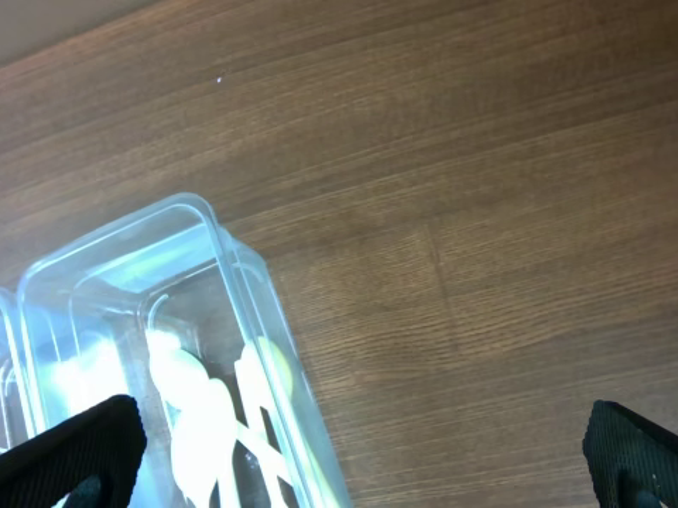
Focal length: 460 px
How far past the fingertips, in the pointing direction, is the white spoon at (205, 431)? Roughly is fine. The approach-axis offset between the TCP and the white spoon at (205, 431) is 17cm.
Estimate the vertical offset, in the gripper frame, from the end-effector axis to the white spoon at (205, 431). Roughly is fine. The up/down offset of the white spoon at (205, 431) from the tool axis, in the gripper frame, is 18cm down.
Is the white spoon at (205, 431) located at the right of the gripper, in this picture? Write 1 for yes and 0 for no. 0
